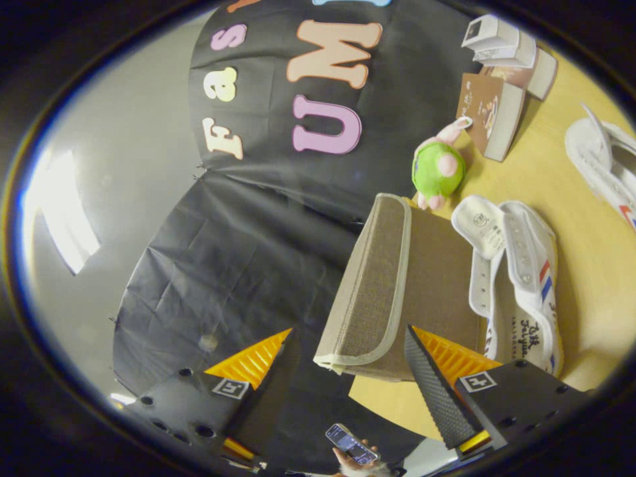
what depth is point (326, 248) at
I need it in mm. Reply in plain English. Judging by eye, point (326, 248) is 1052 millimeters from the camera.
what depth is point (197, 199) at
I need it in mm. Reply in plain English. Judging by eye, point (197, 199) is 1262 millimeters from the camera.
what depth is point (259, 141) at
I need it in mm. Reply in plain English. Judging by eye, point (259, 141) is 1035 millimeters from the camera.
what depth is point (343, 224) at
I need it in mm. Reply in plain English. Judging by eye, point (343, 224) is 1149 millimeters from the camera.
